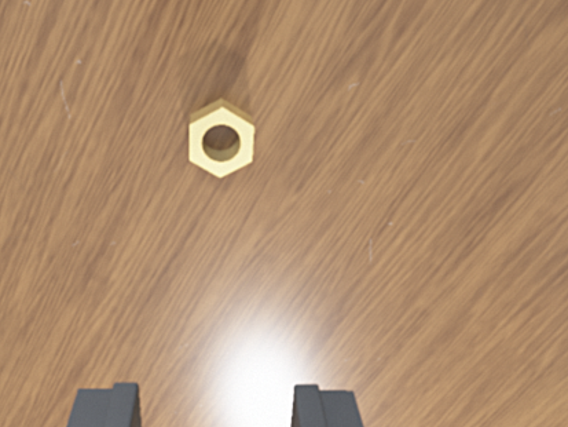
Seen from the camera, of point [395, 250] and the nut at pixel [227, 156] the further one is point [395, 250].
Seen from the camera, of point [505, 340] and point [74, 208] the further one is point [505, 340].
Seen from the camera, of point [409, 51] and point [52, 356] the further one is point [52, 356].
